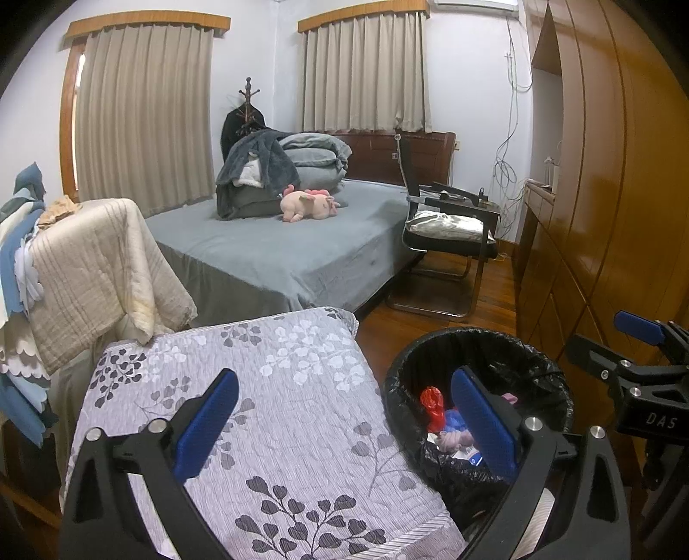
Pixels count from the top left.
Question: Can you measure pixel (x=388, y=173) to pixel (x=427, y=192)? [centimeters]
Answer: approx 110 cm

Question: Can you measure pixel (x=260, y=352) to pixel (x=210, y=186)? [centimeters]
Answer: approx 267 cm

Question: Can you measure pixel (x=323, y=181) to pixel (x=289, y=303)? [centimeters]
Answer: approx 98 cm

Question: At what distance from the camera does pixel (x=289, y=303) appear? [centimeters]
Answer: Roughly 76 cm from the viewpoint.

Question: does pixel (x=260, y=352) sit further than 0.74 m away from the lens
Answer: No.

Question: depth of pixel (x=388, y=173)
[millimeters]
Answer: The depth is 2392 mm.

